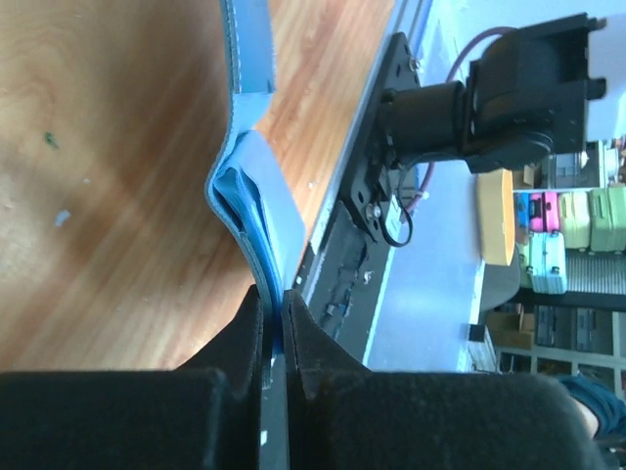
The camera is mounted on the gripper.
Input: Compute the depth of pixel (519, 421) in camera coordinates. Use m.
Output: 0.033 meters.
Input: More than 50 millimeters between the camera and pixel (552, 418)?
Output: No.
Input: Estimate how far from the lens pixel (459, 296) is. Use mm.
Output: 648 millimeters.
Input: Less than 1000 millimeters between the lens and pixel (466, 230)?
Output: Yes.
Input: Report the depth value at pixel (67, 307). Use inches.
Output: 5.4 inches.
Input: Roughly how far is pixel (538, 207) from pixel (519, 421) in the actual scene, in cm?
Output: 422.3 centimeters.
